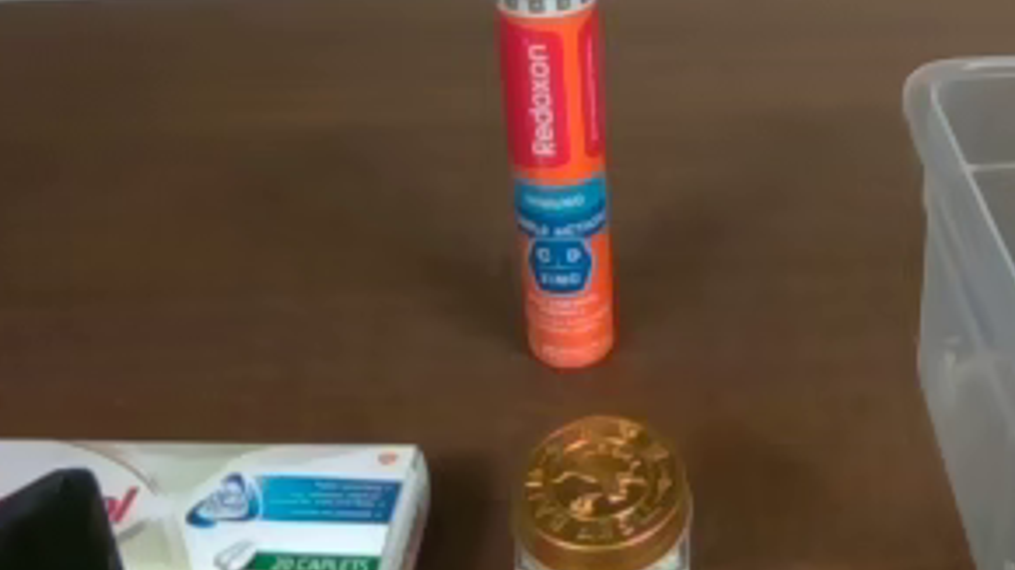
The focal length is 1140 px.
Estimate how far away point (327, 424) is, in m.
0.335
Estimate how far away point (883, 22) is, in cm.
57.4
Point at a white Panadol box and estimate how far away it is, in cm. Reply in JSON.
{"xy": [267, 529], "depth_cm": 26.7}
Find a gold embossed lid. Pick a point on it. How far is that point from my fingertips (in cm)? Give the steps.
Where the fingertips would meet: pixel (668, 527), depth ≈ 9.5 cm
Gold embossed lid: pixel (600, 512), depth ≈ 24.5 cm
Forward = object depth - fingertip depth = 24.5 - 9.5 = 15.0 cm
Right of the fingertips ≈ -1.6 cm
Down from the fingertips ≈ 5.0 cm
Straight-line distance = √(forward² + right² + down²) = √(15.0² + (-1.6)² + 5.0²) = 15.9 cm
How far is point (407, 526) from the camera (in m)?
0.273
